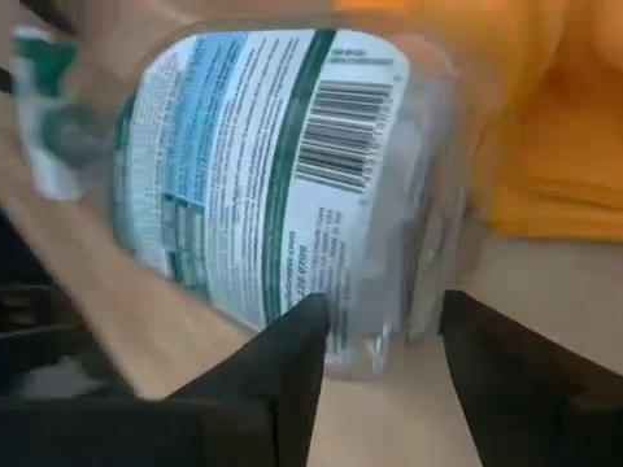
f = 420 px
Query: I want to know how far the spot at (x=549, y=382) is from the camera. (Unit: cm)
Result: 5.9
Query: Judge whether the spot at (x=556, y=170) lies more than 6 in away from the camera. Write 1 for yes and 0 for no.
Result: 0
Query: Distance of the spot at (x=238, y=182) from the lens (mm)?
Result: 121
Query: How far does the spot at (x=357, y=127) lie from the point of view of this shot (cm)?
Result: 10.3
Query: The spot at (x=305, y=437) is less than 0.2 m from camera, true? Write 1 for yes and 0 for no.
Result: 1
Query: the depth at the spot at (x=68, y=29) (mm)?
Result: 311
